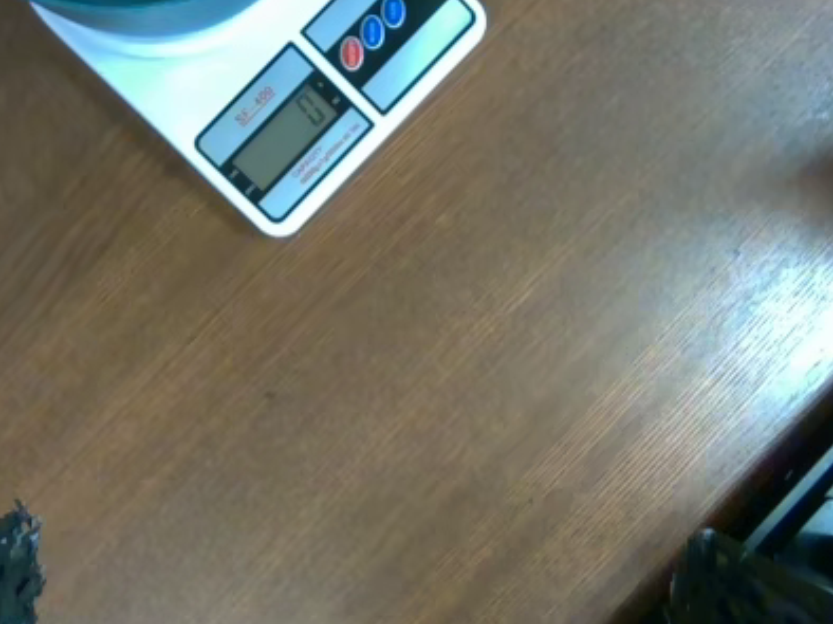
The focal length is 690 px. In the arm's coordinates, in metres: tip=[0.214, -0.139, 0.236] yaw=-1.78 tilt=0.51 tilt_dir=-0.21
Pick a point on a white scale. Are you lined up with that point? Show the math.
White scale: pixel (275, 106)
Going straight down, the gripper lands at: (367, 413)
Error right in the picture ≈ -0.044 m
Error up in the picture ≈ 0.146 m
Picture right, in the arm's axes = (cos(yaw), sin(yaw)) = (cos(-1.78), sin(-1.78)) = (-0.208, -0.978)
Picture up, in the arm's axes = (-sin(yaw), cos(yaw)) = (0.978, -0.208)
Move = error right * picture right + error up * picture up = -0.044 * (-0.208, -0.978) + 0.146 * (0.978, -0.208) = (0.152, 0.013) m
Target = tip + move = (0.214, -0.139) + (0.152, 0.013) = (0.366, -0.126) m
Distance to move = sqrt(0.152^2 + 0.013^2) = 0.153 m
Lined up (within 0.02 m)? 0.153 >= 0.02, so no
